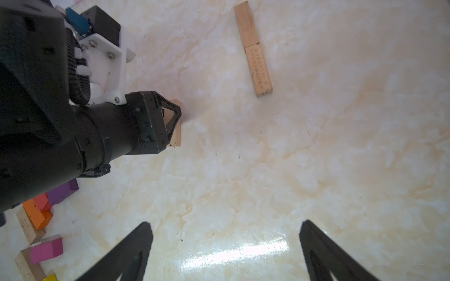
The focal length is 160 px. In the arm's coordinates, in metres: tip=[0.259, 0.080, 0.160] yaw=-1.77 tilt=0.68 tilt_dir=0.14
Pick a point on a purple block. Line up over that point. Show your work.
Purple block: pixel (61, 191)
Going straight down, the gripper lands at: (249, 194)
Gap right in the picture: about -0.366 m
Gap up in the picture: about -0.009 m
Picture right, in the arm's axes = (cos(yaw), sin(yaw)) = (cos(-1.77), sin(-1.77)) = (-0.198, -0.980)
Picture up, in the arm's axes = (-sin(yaw), cos(yaw)) = (0.980, -0.198)
Move = gap right * picture right + gap up * picture up = -0.366 * (-0.198, -0.980) + (-0.009) * (0.980, -0.198) = (0.064, 0.360) m
Goal = tip + move = (0.259, 0.080) + (0.064, 0.360) = (0.323, 0.440) m
Length of the move = sqrt(0.064^2 + 0.360^2) = 0.366 m
Lined up already (within 0.02 m)? 0.366 >= 0.02, so no
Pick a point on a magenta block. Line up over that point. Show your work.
Magenta block: pixel (49, 250)
Going straight down, the gripper lands at: (249, 194)
Gap right in the picture: about -0.380 m
Gap up in the picture: about -0.109 m
Picture right, in the arm's axes = (cos(yaw), sin(yaw)) = (cos(-1.77), sin(-1.77)) = (-0.198, -0.980)
Picture up, in the arm's axes = (-sin(yaw), cos(yaw)) = (0.980, -0.198)
Move = gap right * picture right + gap up * picture up = -0.380 * (-0.198, -0.980) + (-0.109) * (0.980, -0.198) = (-0.032, 0.394) m
Goal = tip + move = (0.259, 0.080) + (-0.032, 0.394) = (0.227, 0.474) m
Length of the move = sqrt((-0.032)^2 + 0.394^2) = 0.395 m
Lined up already (within 0.02 m)? 0.395 >= 0.02, so no
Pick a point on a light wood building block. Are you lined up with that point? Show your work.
Light wood building block: pixel (177, 137)
Going straight down, the gripper lands at: (249, 194)
Gap right in the picture: about -0.121 m
Gap up in the picture: about 0.086 m
Picture right, in the arm's axes = (cos(yaw), sin(yaw)) = (cos(-1.77), sin(-1.77)) = (-0.198, -0.980)
Picture up, in the arm's axes = (-sin(yaw), cos(yaw)) = (0.980, -0.198)
Move = gap right * picture right + gap up * picture up = -0.121 * (-0.198, -0.980) + 0.086 * (0.980, -0.198) = (0.108, 0.102) m
Goal = tip + move = (0.259, 0.080) + (0.108, 0.102) = (0.367, 0.182) m
Length of the move = sqrt(0.108^2 + 0.102^2) = 0.149 m
Lined up (within 0.02 m)? 0.149 >= 0.02, so no
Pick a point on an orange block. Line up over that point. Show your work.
Orange block: pixel (39, 218)
Going straight down, the gripper lands at: (249, 194)
Gap right in the picture: about -0.417 m
Gap up in the picture: about -0.058 m
Picture right, in the arm's axes = (cos(yaw), sin(yaw)) = (cos(-1.77), sin(-1.77)) = (-0.198, -0.980)
Picture up, in the arm's axes = (-sin(yaw), cos(yaw)) = (0.980, -0.198)
Move = gap right * picture right + gap up * picture up = -0.417 * (-0.198, -0.980) + (-0.058) * (0.980, -0.198) = (0.026, 0.420) m
Goal = tip + move = (0.259, 0.080) + (0.026, 0.420) = (0.285, 0.500) m
Length of the move = sqrt(0.026^2 + 0.420^2) = 0.421 m
Lined up already (within 0.02 m)? 0.421 >= 0.02, so no
